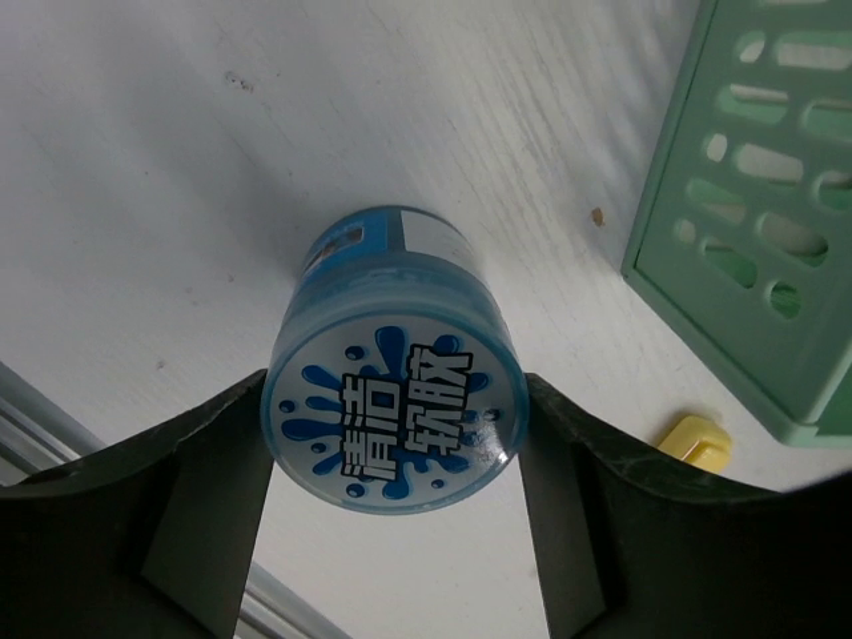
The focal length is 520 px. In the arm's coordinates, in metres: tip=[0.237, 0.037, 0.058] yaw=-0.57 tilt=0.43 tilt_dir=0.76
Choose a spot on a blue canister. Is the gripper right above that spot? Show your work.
Blue canister: pixel (394, 409)
Where the gripper would land: (397, 383)
Offset right in the image ≈ -0.003 m
Offset up in the image ≈ 0.010 m, after correcting for the viewing angle (in raw pixels, the point is below the landing spot)
Image right, in the arm's axes = (cos(yaw), sin(yaw)) = (cos(-0.57), sin(-0.57)) = (0.842, -0.540)
Image up, in the arm's axes = (-sin(yaw), cos(yaw)) = (0.540, 0.842)
Move = offset right × image right + offset up × image up = -0.003 × (0.842, -0.540) + 0.010 × (0.540, 0.842) = (0.003, 0.010) m
Target = tip + move = (0.237, 0.037) + (0.003, 0.010) = (0.240, 0.047) m
Length of the move = √(0.003² + 0.010²) = 0.010 m
Lined up (within 0.02 m)? 0.010 < 0.02, so yes
